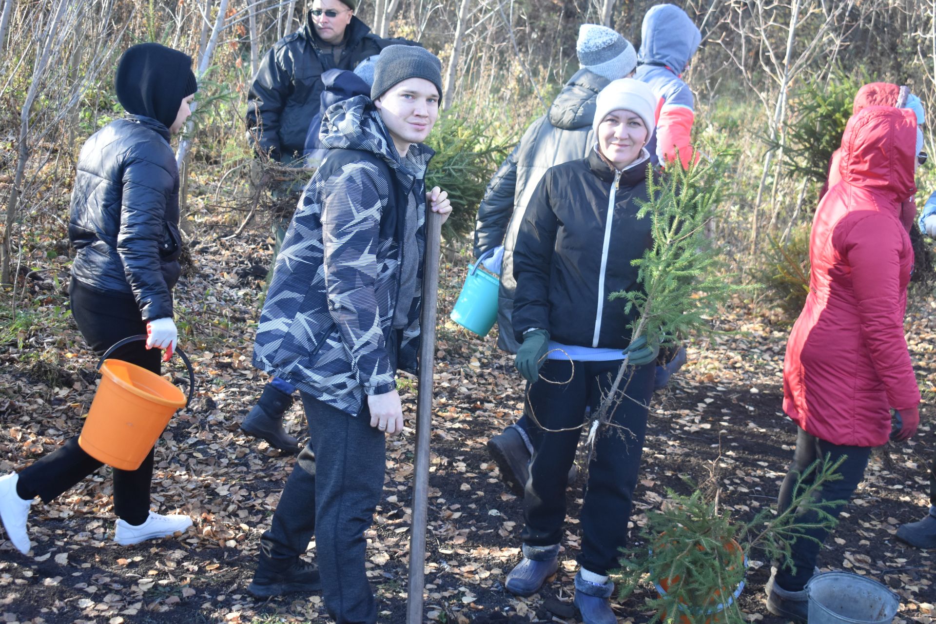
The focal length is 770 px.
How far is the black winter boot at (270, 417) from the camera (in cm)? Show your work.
Edges: (245, 417), (299, 450)
Real size: about 32.2 cm
Size in pixels = sqrt((299 - 245)^2 + (450 - 417)^2) = 63 px
Depth = focal length * real size / size in pixels = 770 * 32.2 / 63 = 393.6 cm
